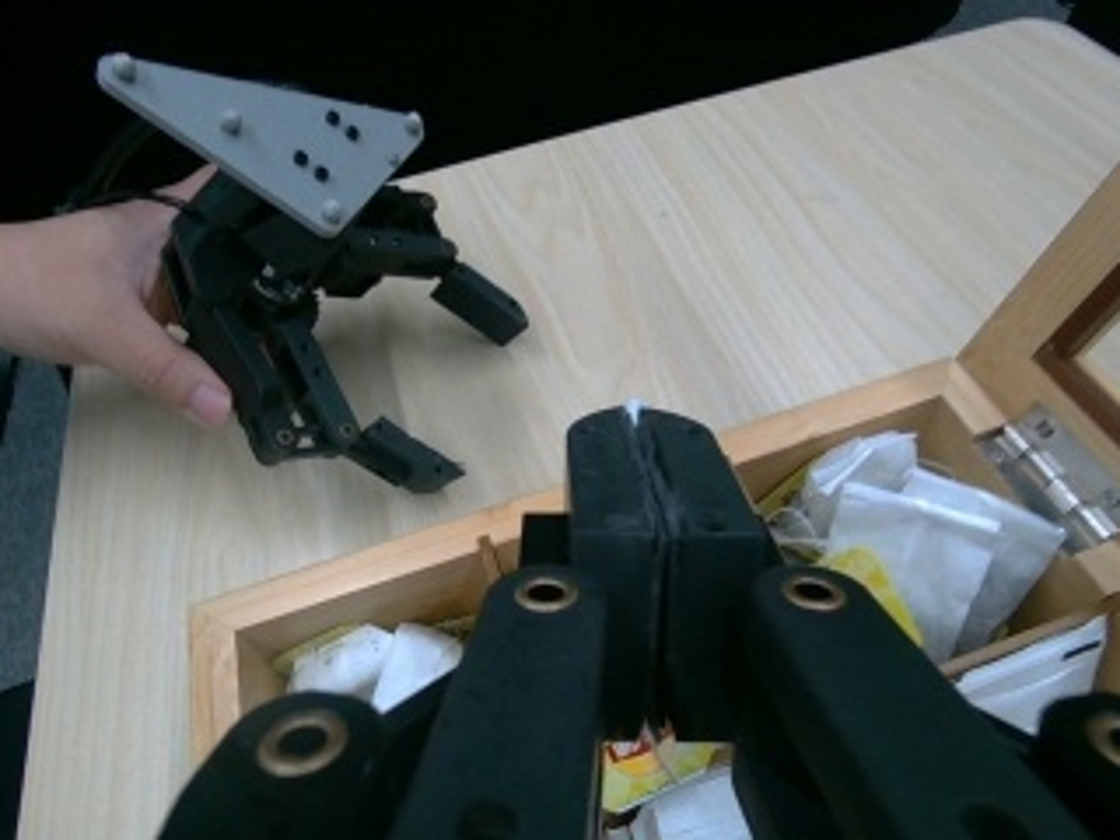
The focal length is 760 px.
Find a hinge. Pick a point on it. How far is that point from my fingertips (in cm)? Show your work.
Where the fingertips would meet: pixel (625, 463), depth ≈ 11.2 cm
Hinge: pixel (1065, 484), depth ≈ 19.8 cm
Forward = object depth − fingertip depth = 19.8 − 11.2 = 8.6 cm
Right of the fingertips ≈ 12.2 cm
Down from the fingertips ≈ 1.1 cm
Total distance = √(forward² + right² + down²) = √(8.6² + 12.2² + 1.1²) = 15.0 cm
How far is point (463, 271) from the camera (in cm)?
31.9
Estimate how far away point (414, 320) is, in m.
0.361
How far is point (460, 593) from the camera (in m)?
0.215
